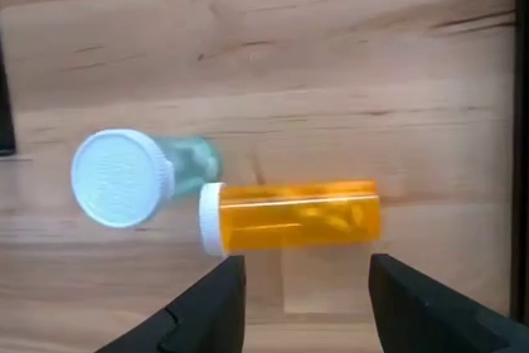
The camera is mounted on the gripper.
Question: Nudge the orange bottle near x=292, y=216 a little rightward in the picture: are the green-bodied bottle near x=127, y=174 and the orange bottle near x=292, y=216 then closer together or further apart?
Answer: further apart

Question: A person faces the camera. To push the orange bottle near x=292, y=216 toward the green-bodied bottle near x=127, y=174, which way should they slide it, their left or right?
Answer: right

